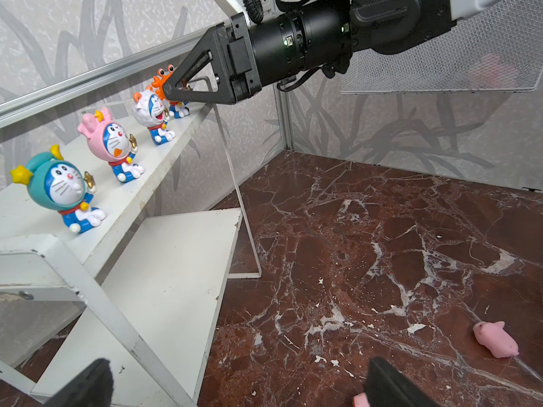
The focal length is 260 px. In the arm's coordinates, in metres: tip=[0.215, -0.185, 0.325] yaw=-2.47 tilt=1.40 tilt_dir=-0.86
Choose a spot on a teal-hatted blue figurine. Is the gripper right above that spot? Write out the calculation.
Teal-hatted blue figurine: at (60, 189)
Going straight down, the gripper lands: below the image
Gap right in the image: about -0.092 m
Gap up in the image: about 0.087 m
Image right, in the arm's axes = (cos(yaw), sin(yaw)) = (cos(-2.47), sin(-2.47)) = (-0.783, -0.622)
Image up, in the arm's axes = (-sin(yaw), cos(yaw)) = (0.622, -0.783)
Move = gap right * image right + gap up * image up = -0.092 * (-0.783, -0.622) + 0.087 * (0.622, -0.783) = (0.126, -0.011) m
Goal = tip + move = (0.215, -0.185) + (0.126, -0.011) = (0.341, -0.196) m
Length of the move = sqrt(0.126^2 + (-0.011)^2) = 0.126 m
Lined up (within 0.02 m)? 0.126 >= 0.02, so no
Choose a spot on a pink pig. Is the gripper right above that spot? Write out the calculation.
Pink pig: at (491, 335)
Going straight down, the gripper lands: below the image
Gap right in the image: about 0.270 m
Gap up in the image: about 0.144 m
Image right, in the arm's axes = (cos(yaw), sin(yaw)) = (cos(-2.47), sin(-2.47)) = (-0.783, -0.622)
Image up, in the arm's axes = (-sin(yaw), cos(yaw)) = (0.622, -0.783)
Move = gap right * image right + gap up * image up = 0.270 * (-0.783, -0.622) + 0.144 * (0.622, -0.783) = (-0.122, -0.281) m
Goal = tip + move = (0.215, -0.185) + (-0.122, -0.281) = (0.093, -0.466) m
Length of the move = sqrt((-0.122)^2 + (-0.281)^2) = 0.306 m
Lined up (within 0.02 m)? 0.306 >= 0.02, so no
